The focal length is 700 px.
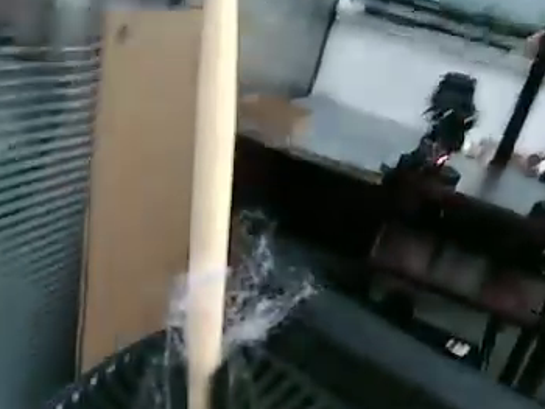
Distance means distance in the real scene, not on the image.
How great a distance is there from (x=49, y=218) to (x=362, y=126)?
3.056 ft

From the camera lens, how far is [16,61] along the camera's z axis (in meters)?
0.97

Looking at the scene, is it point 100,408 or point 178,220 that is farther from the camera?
point 178,220

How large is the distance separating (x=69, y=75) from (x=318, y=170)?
62.4cm

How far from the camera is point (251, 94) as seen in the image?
165.3 centimetres

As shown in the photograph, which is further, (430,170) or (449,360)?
(430,170)

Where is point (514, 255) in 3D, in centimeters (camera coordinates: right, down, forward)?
(41.2, 8.9, 122.5)

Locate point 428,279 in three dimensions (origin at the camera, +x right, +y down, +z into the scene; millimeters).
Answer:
(291, 140, 1325)

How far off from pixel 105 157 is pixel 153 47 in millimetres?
198

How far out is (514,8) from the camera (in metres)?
1.92

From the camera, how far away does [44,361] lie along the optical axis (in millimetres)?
1224

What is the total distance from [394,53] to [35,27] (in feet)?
3.81

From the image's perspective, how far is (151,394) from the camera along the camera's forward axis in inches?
4.47

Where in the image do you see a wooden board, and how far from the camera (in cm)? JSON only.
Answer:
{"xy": [134, 173], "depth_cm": 120.4}

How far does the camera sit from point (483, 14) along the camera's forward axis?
6.344 feet

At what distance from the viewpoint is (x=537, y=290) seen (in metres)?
1.25

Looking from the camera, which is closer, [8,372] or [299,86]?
[8,372]

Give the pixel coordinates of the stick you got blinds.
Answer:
[212,142]

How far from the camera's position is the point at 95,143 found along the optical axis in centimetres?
109.8
